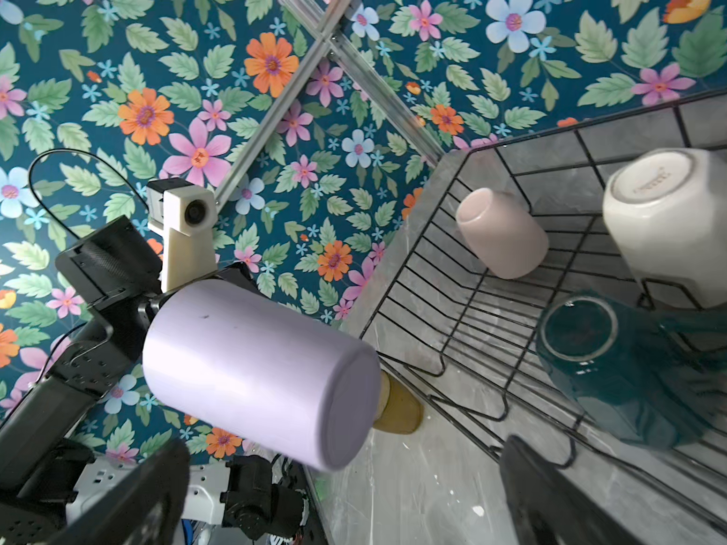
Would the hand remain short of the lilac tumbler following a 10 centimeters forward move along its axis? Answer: no
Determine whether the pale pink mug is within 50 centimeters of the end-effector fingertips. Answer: yes
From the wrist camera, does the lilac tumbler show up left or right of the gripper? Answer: left
